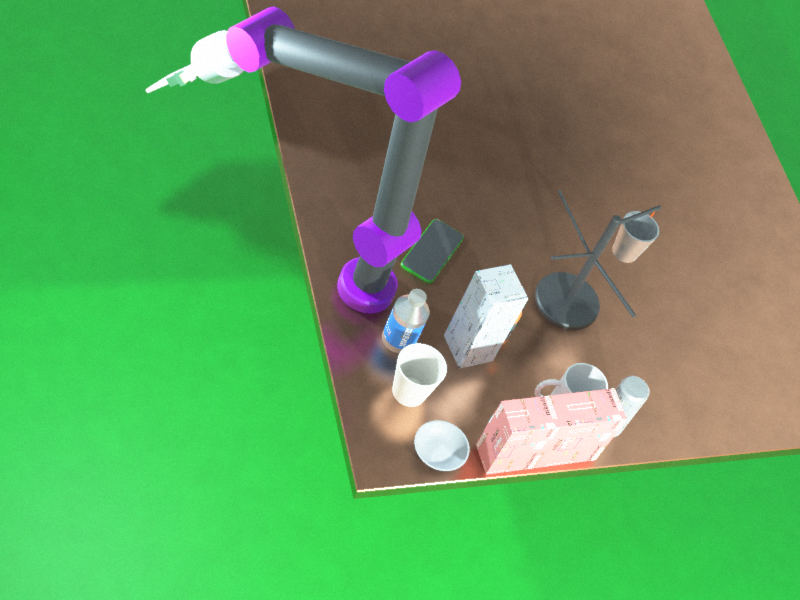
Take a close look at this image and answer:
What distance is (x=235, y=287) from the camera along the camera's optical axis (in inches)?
135.52

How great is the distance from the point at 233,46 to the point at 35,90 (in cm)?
157.0

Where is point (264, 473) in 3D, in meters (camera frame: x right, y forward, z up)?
(-0.317, 3.164, -0.406)

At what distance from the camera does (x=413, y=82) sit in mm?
2012

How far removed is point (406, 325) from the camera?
7.652ft

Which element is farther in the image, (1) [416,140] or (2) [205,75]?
(2) [205,75]

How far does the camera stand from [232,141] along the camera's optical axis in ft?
12.188

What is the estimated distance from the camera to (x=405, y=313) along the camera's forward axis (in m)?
2.323

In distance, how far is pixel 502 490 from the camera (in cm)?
329.6

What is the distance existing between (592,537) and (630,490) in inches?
7.14

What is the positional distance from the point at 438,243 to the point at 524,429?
498 mm

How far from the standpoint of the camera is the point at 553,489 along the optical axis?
10.937ft

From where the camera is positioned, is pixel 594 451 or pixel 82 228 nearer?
pixel 594 451

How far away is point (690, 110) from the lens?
2958 mm

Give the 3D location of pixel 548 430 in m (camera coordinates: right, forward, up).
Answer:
(0.244, 2.215, -0.214)

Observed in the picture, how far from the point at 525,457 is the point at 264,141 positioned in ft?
5.653

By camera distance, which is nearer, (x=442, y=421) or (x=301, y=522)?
(x=442, y=421)

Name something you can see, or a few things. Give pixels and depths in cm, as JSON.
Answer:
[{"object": "cup", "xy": [634, 237], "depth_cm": 237.7}, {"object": "phone", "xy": [432, 251], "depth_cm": 254.3}]
